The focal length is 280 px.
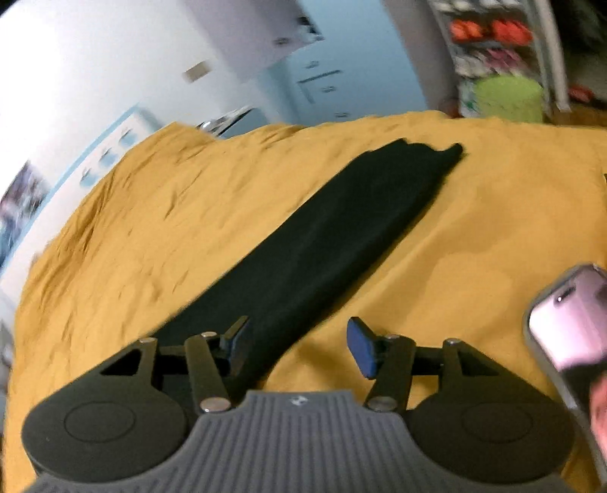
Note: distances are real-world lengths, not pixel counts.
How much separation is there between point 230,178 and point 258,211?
20.6 cm

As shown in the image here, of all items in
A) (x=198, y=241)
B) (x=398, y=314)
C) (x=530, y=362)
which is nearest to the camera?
(x=530, y=362)

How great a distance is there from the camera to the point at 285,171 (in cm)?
41.4

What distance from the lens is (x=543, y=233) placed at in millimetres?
145

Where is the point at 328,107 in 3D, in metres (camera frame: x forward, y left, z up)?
(1.474, -0.140, 0.870)

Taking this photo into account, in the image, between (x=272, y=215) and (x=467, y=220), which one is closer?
(x=467, y=220)

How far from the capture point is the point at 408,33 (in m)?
0.770

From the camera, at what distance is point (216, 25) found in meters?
1.029

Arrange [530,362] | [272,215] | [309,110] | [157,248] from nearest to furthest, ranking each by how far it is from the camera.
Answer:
[530,362] < [272,215] < [157,248] < [309,110]

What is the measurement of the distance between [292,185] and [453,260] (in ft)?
0.817

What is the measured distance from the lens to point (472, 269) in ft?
0.524

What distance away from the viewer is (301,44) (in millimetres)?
1285

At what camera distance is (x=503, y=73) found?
788mm

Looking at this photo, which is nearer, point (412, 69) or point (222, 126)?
point (412, 69)

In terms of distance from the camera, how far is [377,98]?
1165 mm

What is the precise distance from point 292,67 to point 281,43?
0.552 feet

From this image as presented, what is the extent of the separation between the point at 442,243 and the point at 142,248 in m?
0.646

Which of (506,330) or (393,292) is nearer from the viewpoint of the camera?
(506,330)

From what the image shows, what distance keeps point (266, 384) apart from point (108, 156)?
1.799 metres

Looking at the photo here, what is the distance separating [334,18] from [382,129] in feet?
3.116

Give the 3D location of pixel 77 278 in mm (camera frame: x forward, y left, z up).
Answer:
(997, 1038, -88)

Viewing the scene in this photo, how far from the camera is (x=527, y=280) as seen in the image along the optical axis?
13.3 centimetres

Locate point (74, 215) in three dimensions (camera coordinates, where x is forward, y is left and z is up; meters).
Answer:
(1.158, 1.238, 0.234)
